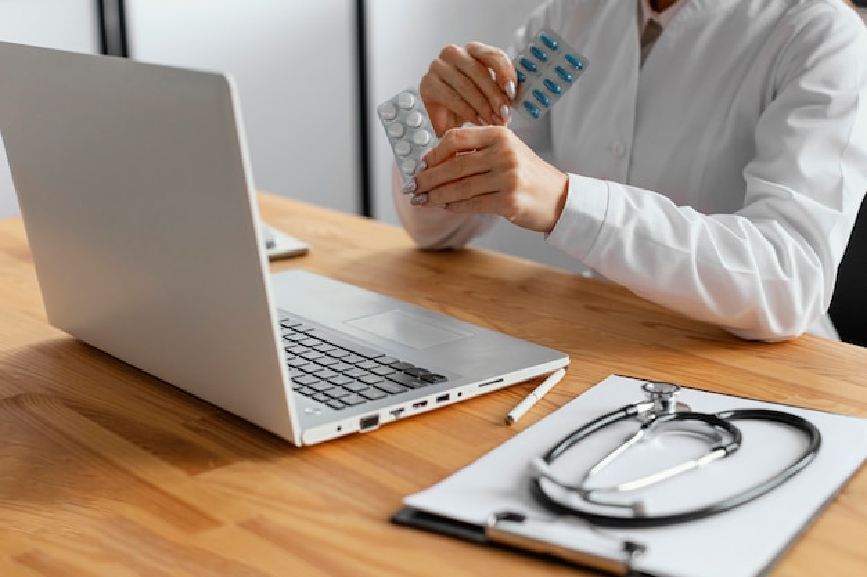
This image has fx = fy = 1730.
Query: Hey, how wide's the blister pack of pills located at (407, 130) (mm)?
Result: 47
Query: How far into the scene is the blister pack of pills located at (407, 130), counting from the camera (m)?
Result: 1.755
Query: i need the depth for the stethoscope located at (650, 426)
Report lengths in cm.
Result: 146.5
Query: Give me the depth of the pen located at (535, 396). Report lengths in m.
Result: 1.578
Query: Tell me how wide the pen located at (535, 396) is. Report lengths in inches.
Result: 0.4
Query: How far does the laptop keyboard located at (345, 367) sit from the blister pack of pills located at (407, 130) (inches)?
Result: 11.1
